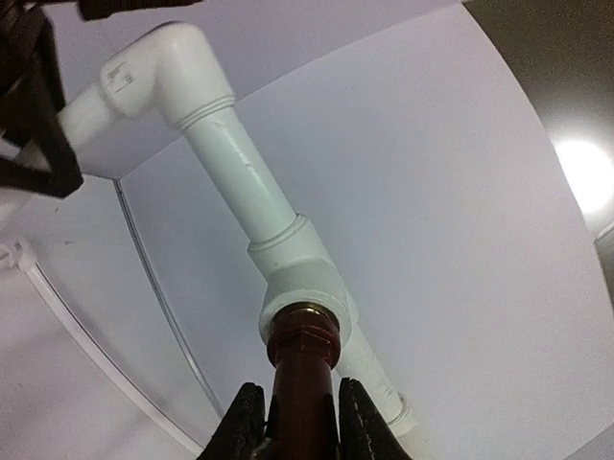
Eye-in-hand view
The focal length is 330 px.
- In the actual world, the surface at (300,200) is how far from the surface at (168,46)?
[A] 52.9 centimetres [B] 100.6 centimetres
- A
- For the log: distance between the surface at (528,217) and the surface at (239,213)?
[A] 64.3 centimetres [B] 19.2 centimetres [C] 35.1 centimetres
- A
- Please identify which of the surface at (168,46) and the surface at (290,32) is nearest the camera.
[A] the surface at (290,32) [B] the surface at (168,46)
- B
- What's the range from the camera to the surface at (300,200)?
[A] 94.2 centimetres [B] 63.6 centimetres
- B
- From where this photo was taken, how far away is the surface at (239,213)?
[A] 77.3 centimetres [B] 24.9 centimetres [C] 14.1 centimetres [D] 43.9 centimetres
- C
